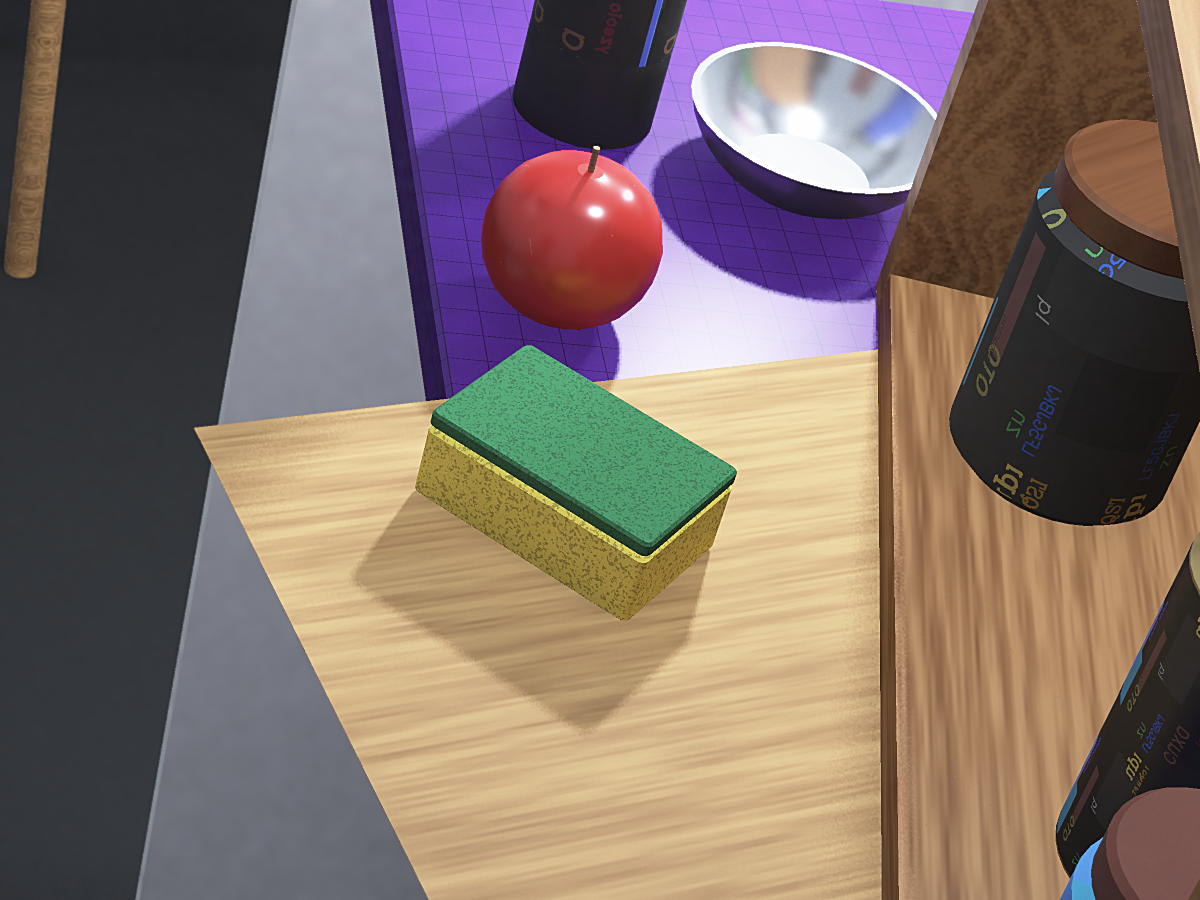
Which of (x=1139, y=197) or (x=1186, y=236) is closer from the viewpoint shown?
(x=1186, y=236)

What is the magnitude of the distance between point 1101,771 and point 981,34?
0.31 meters

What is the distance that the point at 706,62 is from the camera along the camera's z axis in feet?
3.57

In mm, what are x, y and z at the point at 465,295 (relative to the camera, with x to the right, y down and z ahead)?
(-50, -58, 980)

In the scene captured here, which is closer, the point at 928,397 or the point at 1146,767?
the point at 1146,767

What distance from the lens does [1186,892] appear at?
64.0 cm

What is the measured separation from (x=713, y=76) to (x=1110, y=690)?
0.35 metres

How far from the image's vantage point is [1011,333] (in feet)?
2.95

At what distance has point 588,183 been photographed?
94.4 cm

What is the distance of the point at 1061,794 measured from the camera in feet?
2.68

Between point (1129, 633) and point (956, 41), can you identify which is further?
point (956, 41)

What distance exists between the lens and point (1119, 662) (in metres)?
0.87

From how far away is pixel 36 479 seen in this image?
2150 millimetres

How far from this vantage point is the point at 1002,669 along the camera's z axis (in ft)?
2.81

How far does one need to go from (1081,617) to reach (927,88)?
0.37 m

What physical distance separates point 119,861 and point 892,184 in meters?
0.99

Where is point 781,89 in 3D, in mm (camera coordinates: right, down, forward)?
(77, -154, 1117)

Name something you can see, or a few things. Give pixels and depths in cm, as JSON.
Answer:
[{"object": "sponge", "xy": [574, 480], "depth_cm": 85.3}, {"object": "jar", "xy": [1087, 342], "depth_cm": 87.5}]
